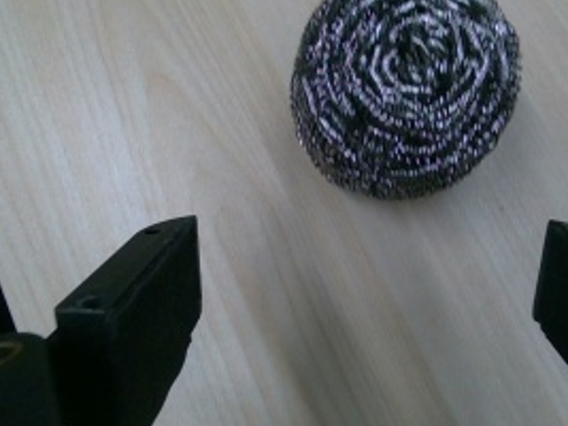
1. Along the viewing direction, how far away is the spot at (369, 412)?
13.2 cm
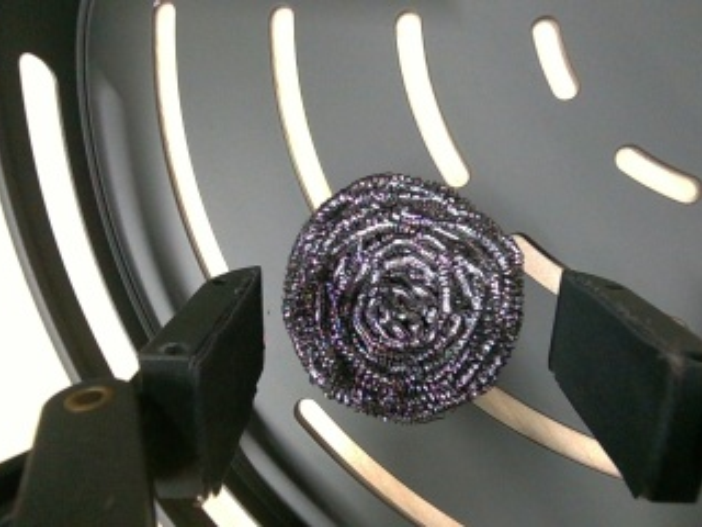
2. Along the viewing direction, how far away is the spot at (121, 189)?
15.9 cm
